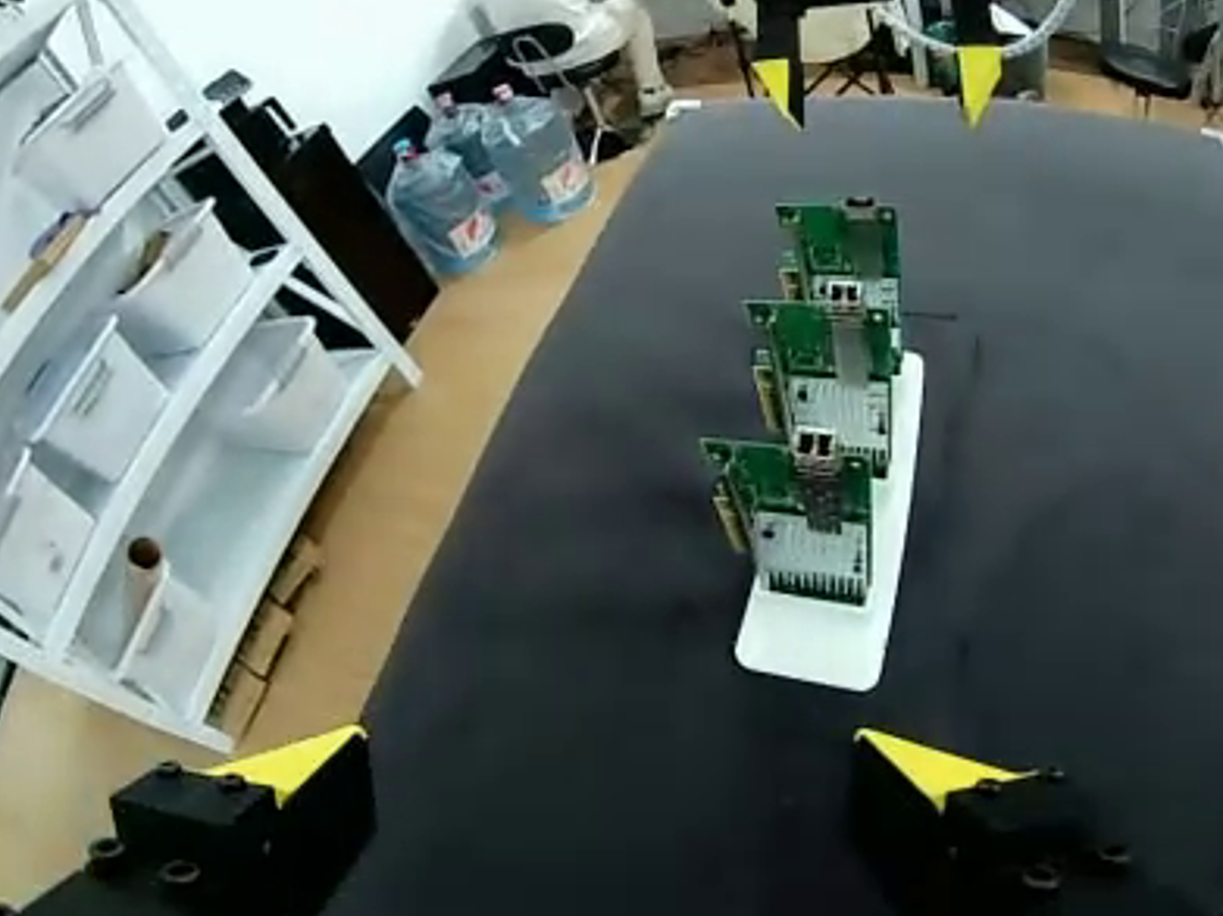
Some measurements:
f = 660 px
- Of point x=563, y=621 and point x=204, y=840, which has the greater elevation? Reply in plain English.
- Of point x=563, y=621 and point x=204, y=840, point x=204, y=840 is higher.
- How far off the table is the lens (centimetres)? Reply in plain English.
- The lens's height over the table is 34.2 centimetres.
